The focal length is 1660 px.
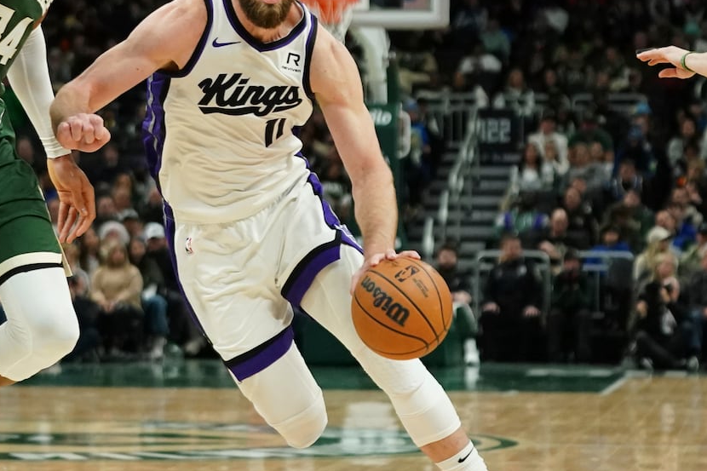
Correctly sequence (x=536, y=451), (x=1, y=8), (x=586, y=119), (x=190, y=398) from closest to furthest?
(x=1, y=8), (x=536, y=451), (x=190, y=398), (x=586, y=119)

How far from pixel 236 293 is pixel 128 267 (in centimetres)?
1055

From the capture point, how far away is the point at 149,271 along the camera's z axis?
53.1 ft

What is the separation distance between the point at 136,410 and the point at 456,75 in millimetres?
10232

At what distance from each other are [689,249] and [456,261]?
7.43ft

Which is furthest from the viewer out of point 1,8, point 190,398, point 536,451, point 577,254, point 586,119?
point 586,119

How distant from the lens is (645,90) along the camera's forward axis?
783 inches

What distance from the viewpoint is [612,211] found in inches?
658

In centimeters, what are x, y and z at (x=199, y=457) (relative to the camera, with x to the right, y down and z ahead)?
(-79, 115, 868)

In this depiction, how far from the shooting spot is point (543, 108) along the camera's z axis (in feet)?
63.6

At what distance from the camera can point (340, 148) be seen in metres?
5.43

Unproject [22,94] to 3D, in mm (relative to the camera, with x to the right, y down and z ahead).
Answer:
(-1156, -495, 5844)

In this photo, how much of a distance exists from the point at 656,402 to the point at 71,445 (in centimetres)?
453

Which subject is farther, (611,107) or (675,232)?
(611,107)

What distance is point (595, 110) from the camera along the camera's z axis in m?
19.0

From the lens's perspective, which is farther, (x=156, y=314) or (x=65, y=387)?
(x=156, y=314)

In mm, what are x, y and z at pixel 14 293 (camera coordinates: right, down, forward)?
(-1109, 188, 5496)

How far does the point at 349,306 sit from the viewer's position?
539 centimetres

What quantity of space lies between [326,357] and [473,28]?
853 centimetres

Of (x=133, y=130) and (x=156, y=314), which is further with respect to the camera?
(x=133, y=130)

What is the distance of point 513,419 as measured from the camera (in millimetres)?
10745

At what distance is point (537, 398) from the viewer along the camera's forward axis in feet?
40.3

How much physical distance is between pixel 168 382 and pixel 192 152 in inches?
328
